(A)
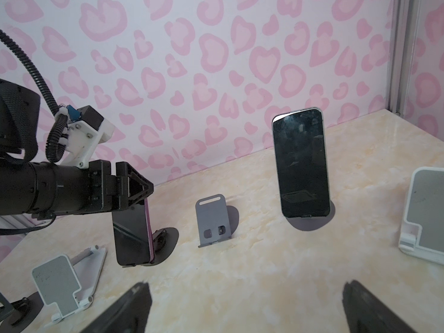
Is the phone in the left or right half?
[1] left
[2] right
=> 2
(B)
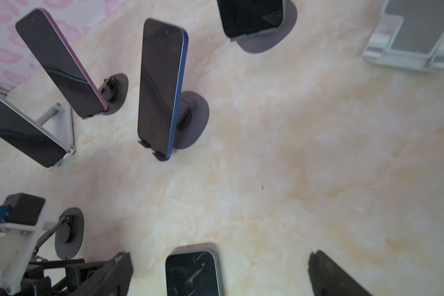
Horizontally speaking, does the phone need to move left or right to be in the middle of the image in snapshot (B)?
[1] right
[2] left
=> 1
